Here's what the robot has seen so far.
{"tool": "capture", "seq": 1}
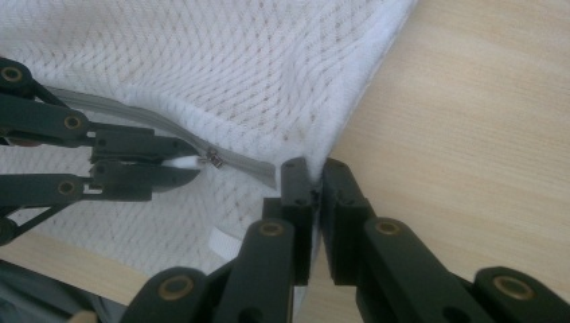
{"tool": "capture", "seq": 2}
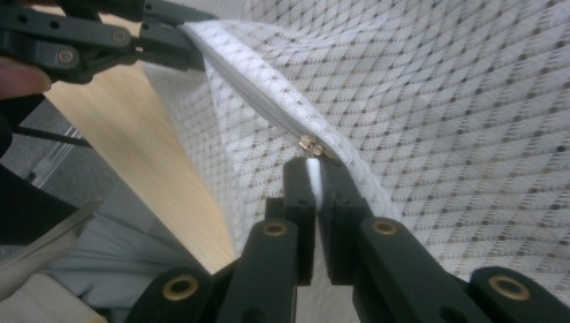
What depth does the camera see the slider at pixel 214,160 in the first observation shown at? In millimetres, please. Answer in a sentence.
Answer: The slider at pixel 214,160 in the first observation shown has a depth from the camera of 158 millimetres.
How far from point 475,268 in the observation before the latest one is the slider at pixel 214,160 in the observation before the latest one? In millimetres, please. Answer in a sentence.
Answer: From the slider at pixel 214,160 in the observation before the latest one to point 475,268 in the observation before the latest one it is 153 millimetres.
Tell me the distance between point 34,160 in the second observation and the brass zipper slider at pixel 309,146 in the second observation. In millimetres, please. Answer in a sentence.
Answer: Point 34,160 in the second observation and the brass zipper slider at pixel 309,146 in the second observation are 1538 millimetres apart.
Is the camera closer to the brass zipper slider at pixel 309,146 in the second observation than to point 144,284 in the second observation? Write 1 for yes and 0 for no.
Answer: 1
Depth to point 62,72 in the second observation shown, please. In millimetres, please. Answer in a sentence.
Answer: Looking through the camera, point 62,72 in the second observation shown is about 124 millimetres away.
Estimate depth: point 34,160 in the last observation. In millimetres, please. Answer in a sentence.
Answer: The z-distance from the camera to point 34,160 in the last observation is 1221 millimetres.
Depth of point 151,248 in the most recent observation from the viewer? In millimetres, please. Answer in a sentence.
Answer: The distance between the lens and point 151,248 in the most recent observation is 276 millimetres.
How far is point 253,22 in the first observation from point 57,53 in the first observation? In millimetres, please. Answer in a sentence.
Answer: From point 253,22 in the first observation to point 57,53 in the first observation it is 121 millimetres.
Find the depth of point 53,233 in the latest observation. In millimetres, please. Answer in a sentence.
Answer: From the lens, point 53,233 in the latest observation is about 344 millimetres away.
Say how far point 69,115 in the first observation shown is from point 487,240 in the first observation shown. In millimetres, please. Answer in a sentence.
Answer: The real-world distance between point 69,115 in the first observation shown and point 487,240 in the first observation shown is approximately 207 millimetres.
